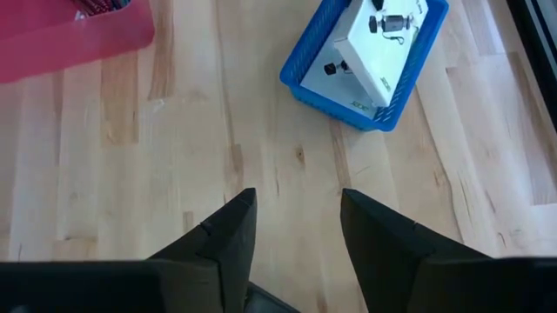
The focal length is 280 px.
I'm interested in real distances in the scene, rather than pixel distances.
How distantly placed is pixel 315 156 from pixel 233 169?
0.087 m

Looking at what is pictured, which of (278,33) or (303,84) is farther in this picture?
(278,33)

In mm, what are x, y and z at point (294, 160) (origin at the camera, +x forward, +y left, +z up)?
(299, -18, -7)

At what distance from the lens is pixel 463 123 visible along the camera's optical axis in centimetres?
30.5

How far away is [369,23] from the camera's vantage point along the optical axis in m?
0.234

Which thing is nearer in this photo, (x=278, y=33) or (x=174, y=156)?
(x=174, y=156)

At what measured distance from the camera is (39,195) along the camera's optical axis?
0.966 feet

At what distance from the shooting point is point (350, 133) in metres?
0.305

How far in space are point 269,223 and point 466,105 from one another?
0.249 metres

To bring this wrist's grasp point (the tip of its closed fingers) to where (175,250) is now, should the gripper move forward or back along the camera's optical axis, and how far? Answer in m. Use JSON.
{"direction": "back", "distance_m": 0.047}

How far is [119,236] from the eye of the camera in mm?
284

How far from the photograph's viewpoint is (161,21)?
0.342 m

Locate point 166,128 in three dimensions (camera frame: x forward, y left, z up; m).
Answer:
(0.310, 0.120, 0.028)

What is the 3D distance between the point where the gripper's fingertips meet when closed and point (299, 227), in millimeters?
183

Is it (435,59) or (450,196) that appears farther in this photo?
(435,59)

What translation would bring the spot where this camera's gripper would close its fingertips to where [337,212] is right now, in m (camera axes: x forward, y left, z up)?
(0.177, -0.050, -0.040)

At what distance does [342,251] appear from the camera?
0.910 feet

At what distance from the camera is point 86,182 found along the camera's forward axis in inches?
11.69

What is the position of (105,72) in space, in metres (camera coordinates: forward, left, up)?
(0.327, 0.199, 0.095)

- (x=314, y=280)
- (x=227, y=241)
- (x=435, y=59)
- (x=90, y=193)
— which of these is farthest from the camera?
(x=435, y=59)

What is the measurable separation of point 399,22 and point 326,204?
0.186 metres

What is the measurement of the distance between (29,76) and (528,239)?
1.853ft

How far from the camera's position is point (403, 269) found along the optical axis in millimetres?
65

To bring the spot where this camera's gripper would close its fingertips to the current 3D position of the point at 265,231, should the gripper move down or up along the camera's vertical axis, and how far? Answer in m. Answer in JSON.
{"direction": "down", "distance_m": 0.059}

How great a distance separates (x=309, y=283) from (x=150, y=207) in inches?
6.90

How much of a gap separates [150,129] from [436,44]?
1.114 feet

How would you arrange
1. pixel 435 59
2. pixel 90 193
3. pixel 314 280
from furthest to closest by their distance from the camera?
pixel 435 59, pixel 90 193, pixel 314 280
